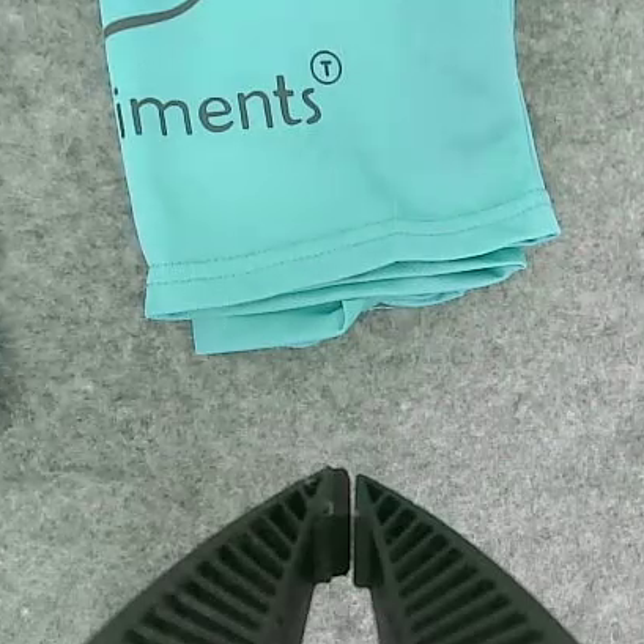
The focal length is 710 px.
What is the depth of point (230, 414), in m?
0.276
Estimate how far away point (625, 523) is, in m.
0.313
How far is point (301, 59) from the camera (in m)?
0.256
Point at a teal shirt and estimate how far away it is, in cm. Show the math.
Position in the image: (325, 153)
Opposite edges: (128, 183), (529, 120)
Size in pixels = √((529 − 128)² + (183 − 120)²) = 406 px
Actual size ≈ 14.6 cm
Distance = focal length × actual size / size in pixels = 710 × 14.6 / 406 = 25.5 cm
